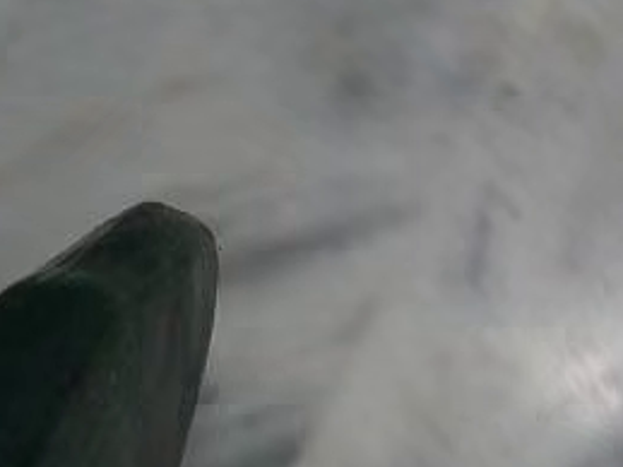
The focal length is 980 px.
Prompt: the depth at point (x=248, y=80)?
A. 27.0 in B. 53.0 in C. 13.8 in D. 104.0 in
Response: A.

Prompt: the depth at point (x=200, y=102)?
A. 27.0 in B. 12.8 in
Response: A.

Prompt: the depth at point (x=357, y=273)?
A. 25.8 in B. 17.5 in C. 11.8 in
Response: A.

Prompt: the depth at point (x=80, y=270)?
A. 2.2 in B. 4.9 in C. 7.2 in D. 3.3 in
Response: D.

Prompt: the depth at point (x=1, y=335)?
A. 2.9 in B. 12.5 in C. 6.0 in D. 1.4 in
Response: A.

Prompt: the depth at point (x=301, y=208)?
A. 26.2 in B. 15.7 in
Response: A.

